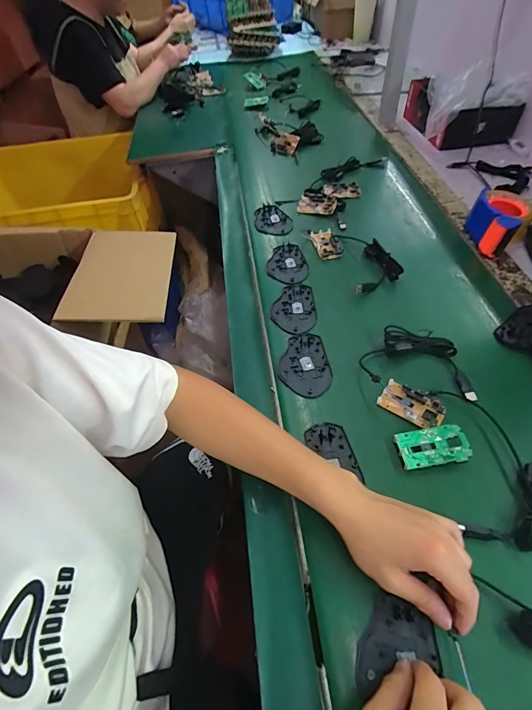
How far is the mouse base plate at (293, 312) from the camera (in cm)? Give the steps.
Edges: (294, 285), (294, 334)
Physical size ≈ 8.2 cm
Apparent size = 334 - 285 = 49 px
Focal length ≈ 360 px
Depth = focal length · physical size / apparent size = 360 · 8.2 / 49 = 60.2 cm
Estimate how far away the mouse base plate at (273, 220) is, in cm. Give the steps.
Edges: (253, 220), (292, 220)
Physical size ≈ 8.4 cm
Apparent size = 292 - 253 = 39 px
Depth = focal length · physical size / apparent size = 360 · 8.4 / 39 = 77.5 cm
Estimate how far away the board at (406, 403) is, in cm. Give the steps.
Edges: (380, 393), (444, 419)
Physical size ≈ 9.0 cm
Apparent size = √((444 - 380)² + (419 - 393)²) = 69 px
Depth = focal length · physical size / apparent size = 360 · 9.0 / 69 = 47.0 cm
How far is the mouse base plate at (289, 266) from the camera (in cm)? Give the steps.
Edges: (266, 267), (308, 267)
Physical size ≈ 8.1 cm
Apparent size = 308 - 266 = 42 px
Depth = focal length · physical size / apparent size = 360 · 8.1 / 42 = 69.4 cm
